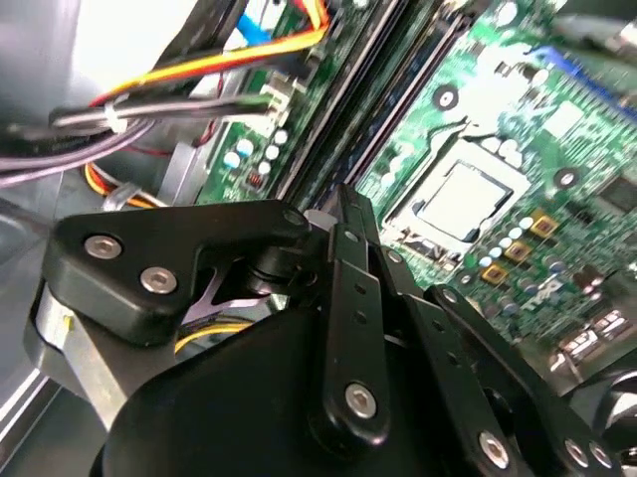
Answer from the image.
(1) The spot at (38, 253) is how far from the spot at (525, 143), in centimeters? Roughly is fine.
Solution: 22 centimeters
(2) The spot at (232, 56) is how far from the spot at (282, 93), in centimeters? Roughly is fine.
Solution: 3 centimeters
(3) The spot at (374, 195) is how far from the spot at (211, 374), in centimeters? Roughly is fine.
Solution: 15 centimeters
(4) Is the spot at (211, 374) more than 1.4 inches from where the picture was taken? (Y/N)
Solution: Y
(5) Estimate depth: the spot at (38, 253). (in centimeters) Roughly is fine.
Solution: 16 centimeters
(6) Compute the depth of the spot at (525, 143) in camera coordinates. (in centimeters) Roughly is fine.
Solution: 19 centimeters
